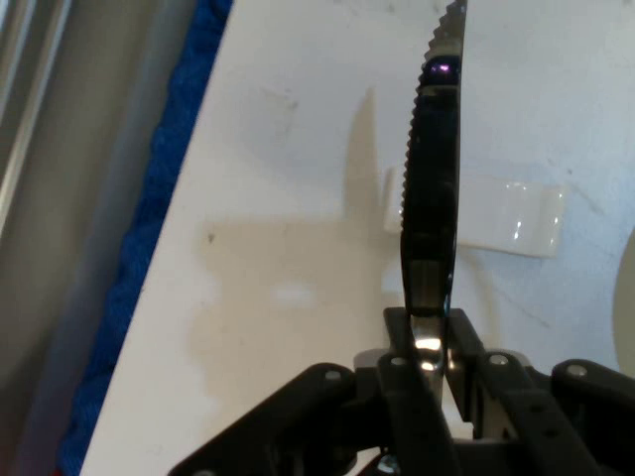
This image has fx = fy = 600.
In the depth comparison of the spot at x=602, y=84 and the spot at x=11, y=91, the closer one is the spot at x=602, y=84.
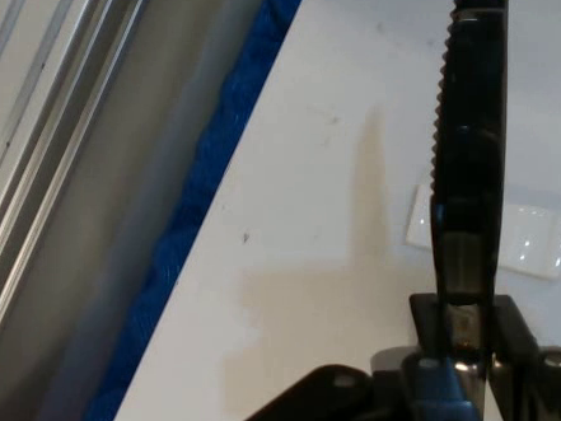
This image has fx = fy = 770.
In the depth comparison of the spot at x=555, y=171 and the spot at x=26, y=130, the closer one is the spot at x=555, y=171.
